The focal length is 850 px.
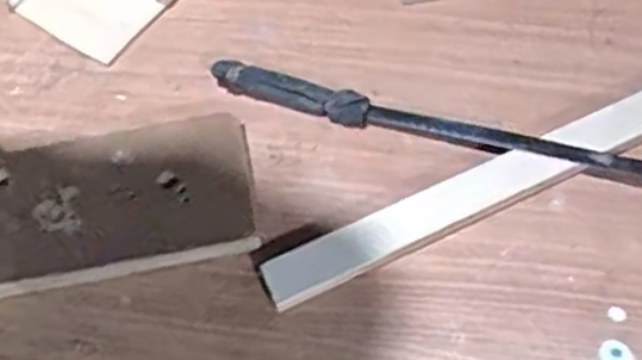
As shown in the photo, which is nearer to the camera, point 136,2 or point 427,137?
point 427,137

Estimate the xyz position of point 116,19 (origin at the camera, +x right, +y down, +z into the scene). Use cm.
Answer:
(-15.1, -11.8, 61.5)

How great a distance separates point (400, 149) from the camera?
1.825 ft

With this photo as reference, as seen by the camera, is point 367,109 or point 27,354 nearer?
point 27,354

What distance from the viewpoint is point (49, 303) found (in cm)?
51.5

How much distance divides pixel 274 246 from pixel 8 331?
0.166 metres

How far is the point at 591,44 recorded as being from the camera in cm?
59.9

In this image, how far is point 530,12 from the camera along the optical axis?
618mm

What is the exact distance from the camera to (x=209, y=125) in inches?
21.79

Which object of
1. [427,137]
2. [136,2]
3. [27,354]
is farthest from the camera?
[136,2]

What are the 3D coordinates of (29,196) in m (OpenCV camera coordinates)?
(-0.185, 0.010, 0.533)

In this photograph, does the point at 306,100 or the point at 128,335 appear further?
the point at 306,100

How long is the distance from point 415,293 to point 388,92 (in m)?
0.145

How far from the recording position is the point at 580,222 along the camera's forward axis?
20.83 inches

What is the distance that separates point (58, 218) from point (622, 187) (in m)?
0.351

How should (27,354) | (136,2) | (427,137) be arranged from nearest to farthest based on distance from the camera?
(27,354), (427,137), (136,2)

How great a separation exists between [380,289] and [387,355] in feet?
0.129

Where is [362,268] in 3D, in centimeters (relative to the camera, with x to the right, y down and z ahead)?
(2.5, 5.3, 51.3)

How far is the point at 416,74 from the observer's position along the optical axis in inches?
23.13

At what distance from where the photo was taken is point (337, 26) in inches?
23.81

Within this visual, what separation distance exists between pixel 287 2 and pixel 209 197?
0.594 feet

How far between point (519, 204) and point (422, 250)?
0.229 ft

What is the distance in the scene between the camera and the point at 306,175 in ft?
1.811
